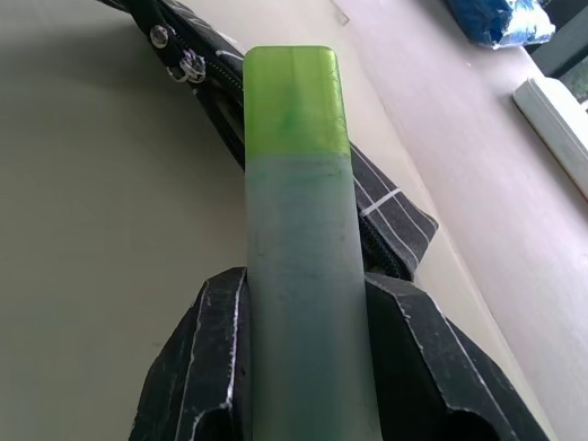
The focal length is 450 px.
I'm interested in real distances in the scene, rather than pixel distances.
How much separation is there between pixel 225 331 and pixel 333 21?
332mm

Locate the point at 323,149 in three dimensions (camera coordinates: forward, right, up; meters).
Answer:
(0.099, 0.006, 0.016)

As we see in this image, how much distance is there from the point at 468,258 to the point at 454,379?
0.761ft

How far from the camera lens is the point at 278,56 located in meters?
0.106

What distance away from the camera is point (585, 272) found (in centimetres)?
34.8

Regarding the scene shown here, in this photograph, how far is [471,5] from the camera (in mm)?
473

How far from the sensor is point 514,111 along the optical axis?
1.471 ft

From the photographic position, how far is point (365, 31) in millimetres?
369

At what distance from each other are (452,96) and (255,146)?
0.337m

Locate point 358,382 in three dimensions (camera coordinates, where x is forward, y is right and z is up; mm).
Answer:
(80, 12, -29)

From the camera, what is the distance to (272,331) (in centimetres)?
8.3

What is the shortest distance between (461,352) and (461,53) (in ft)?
1.478

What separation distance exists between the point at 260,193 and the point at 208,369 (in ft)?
0.141

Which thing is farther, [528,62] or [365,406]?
[528,62]

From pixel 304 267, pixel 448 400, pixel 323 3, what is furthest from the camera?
pixel 323 3

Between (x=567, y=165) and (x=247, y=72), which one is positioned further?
(x=567, y=165)

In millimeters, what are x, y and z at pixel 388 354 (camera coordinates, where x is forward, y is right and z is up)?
(76, 16, -23)

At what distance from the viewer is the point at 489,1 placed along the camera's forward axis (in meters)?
0.465

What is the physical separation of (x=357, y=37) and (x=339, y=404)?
332 millimetres

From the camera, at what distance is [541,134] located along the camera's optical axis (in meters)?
0.423

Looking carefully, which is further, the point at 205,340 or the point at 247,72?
the point at 247,72

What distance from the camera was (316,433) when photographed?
76mm

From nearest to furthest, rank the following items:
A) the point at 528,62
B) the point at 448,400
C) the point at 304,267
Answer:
the point at 448,400, the point at 304,267, the point at 528,62
